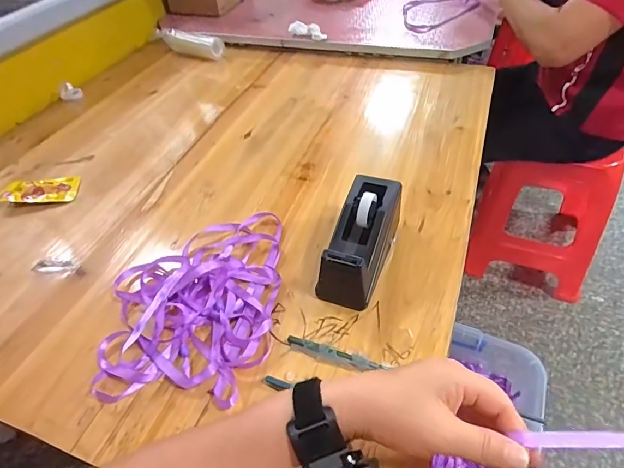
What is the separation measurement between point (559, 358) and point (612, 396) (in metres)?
0.142

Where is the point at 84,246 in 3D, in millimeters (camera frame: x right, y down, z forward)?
(-321, 18, 579)

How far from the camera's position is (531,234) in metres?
1.479

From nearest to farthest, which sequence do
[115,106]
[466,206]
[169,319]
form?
[169,319], [466,206], [115,106]

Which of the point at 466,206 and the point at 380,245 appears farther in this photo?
the point at 466,206

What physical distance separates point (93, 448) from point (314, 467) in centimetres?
21.4

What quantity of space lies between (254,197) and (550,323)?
1.064 metres

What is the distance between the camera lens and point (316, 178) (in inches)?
24.34

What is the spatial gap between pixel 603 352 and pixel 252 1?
138.9 centimetres

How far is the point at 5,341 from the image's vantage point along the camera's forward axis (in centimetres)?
46.4

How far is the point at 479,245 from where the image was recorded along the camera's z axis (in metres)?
1.230

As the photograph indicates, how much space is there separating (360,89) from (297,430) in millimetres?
668

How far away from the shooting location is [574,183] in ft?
3.664

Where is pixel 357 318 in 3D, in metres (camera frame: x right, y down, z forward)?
(0.049, 0.090, 0.441)

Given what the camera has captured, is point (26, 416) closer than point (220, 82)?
Yes

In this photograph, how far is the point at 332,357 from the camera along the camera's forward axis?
40.3 cm

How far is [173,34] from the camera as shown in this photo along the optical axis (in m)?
0.959

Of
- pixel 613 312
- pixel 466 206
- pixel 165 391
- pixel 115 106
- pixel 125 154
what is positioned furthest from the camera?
pixel 613 312

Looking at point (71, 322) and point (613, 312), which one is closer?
point (71, 322)

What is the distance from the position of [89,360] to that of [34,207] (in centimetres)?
35.0

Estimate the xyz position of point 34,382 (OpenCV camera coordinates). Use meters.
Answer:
(-0.292, 0.156, 0.433)

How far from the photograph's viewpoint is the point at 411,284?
0.467 metres

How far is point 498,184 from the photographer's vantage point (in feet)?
3.796
